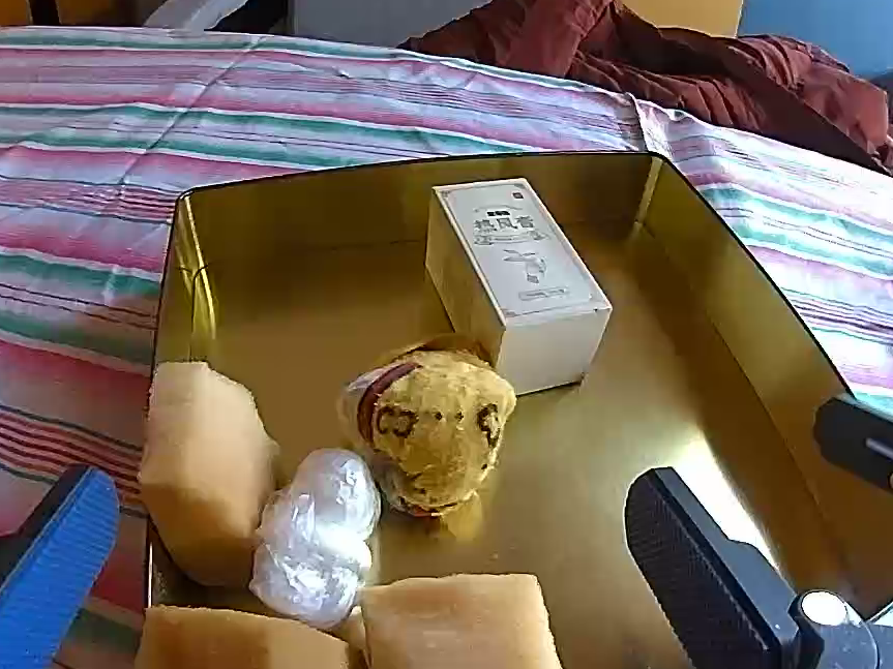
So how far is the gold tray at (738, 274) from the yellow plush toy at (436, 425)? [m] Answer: About 0.187m.
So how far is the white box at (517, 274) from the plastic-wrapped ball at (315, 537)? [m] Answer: About 0.140m.
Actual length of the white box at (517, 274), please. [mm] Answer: About 114mm.
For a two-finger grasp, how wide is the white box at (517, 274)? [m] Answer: About 0.065m.
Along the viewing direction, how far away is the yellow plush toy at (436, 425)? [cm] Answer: About 21.4cm.
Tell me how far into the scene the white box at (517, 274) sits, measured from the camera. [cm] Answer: About 26.9cm.
